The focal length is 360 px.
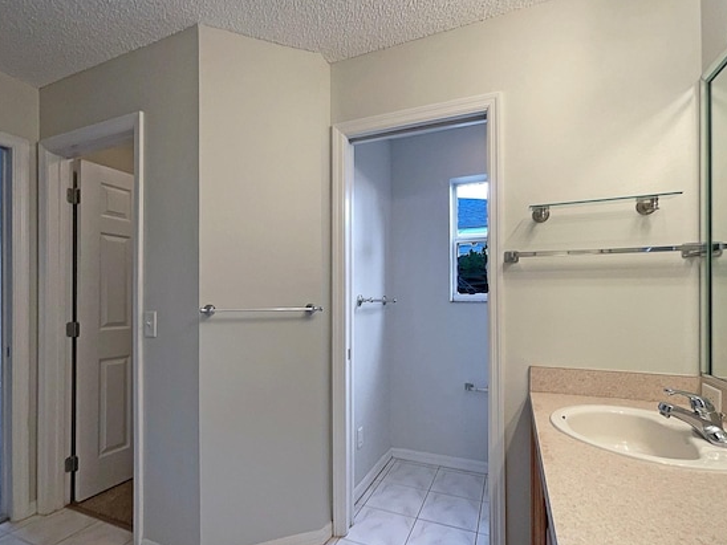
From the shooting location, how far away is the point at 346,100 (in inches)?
73.4

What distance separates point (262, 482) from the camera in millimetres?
1645

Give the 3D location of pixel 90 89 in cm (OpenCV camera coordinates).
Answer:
(-144, -96, 194)

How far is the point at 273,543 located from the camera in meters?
1.64

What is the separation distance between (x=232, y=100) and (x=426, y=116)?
0.89 meters

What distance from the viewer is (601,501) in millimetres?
668

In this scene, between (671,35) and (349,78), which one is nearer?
(671,35)

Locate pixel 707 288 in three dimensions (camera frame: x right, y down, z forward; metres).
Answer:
(1.20, 0.06, 1.27)

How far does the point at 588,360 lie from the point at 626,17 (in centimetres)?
132

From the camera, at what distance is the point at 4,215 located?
202cm

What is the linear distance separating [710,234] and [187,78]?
2.16 metres

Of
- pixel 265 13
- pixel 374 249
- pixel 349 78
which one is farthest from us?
pixel 374 249

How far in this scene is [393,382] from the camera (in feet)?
9.02

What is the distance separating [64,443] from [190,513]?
1.09 metres

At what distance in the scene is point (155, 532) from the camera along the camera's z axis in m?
1.62

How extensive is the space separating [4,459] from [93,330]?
79 cm

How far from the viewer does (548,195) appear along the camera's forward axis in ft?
4.89

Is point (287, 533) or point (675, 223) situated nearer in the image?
point (675, 223)

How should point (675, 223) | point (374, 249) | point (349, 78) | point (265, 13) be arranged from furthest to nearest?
point (374, 249), point (349, 78), point (265, 13), point (675, 223)

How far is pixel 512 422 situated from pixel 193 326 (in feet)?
4.69

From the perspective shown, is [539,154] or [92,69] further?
[92,69]

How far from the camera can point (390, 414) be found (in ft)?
8.93

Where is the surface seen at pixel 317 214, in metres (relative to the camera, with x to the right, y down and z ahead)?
(-0.23, -0.29, 1.82)
